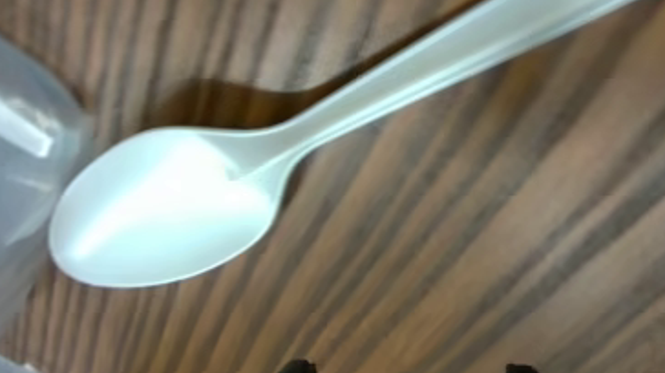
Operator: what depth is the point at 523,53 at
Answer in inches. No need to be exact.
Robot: roughly 4 inches
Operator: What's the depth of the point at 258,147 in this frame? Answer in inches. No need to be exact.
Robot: roughly 5 inches
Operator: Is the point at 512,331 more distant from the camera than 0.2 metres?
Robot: no
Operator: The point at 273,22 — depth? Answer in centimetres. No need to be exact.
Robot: roughly 11 centimetres
